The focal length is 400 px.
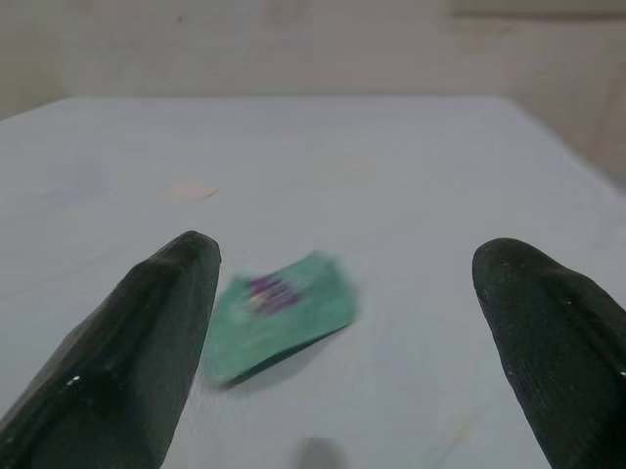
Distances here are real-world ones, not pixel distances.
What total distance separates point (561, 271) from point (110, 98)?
90.6cm

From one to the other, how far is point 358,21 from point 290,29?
0.141 metres

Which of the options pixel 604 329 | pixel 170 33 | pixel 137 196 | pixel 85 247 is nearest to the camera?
pixel 604 329

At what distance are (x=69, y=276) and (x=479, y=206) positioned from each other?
1.018 feet

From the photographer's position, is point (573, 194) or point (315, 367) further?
point (573, 194)

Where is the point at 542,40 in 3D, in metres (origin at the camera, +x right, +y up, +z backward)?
(0.485, 0.398, -0.830)

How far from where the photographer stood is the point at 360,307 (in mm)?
219

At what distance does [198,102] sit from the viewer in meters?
0.791

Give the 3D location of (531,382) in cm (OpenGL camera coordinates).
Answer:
(4.3, -3.0, -7.7)

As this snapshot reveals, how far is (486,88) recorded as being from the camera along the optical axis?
852 millimetres

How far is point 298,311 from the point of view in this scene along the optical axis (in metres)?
0.213

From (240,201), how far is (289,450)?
22.1cm

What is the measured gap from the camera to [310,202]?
0.336m

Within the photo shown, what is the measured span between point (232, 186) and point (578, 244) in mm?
282

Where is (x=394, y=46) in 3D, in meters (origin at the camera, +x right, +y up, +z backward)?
(0.173, 0.384, -0.829)

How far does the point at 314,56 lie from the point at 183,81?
0.931ft

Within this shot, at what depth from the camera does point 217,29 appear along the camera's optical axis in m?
0.809

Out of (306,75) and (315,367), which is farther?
(306,75)

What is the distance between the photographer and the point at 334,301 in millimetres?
220

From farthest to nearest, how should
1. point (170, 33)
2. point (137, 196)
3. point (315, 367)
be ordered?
point (170, 33), point (137, 196), point (315, 367)

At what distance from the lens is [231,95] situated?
0.845 meters

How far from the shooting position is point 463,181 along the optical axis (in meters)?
0.386

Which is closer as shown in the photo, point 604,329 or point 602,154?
point 604,329
